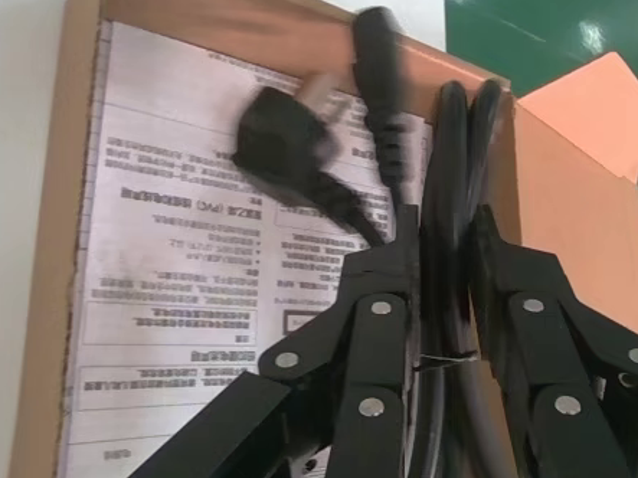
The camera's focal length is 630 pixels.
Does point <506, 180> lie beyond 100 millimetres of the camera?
yes

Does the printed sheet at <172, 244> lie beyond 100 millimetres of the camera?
yes

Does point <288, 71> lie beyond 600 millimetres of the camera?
no

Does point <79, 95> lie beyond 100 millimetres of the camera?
yes

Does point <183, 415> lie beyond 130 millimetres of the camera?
yes

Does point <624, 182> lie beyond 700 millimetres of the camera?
no

